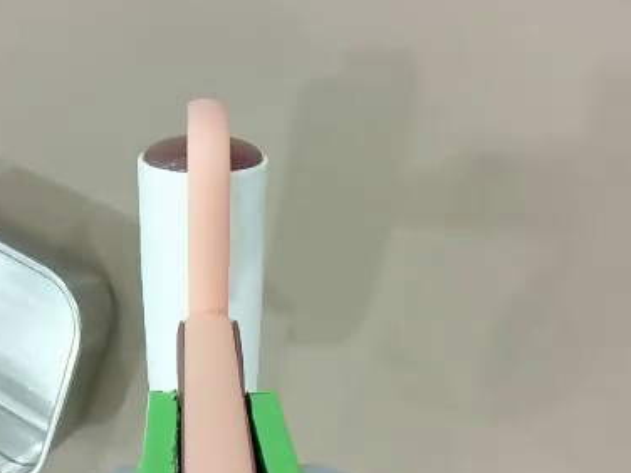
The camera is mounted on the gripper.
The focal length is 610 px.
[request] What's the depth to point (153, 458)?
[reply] Approximately 114 millimetres.
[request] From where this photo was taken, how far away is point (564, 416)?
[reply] Approximately 286 millimetres.
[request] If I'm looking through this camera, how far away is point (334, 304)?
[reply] Approximately 301 millimetres.
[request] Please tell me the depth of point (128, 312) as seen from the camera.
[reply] Approximately 319 millimetres.
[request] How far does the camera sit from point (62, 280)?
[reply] Approximately 266 millimetres.
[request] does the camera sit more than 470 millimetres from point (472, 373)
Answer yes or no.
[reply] No.
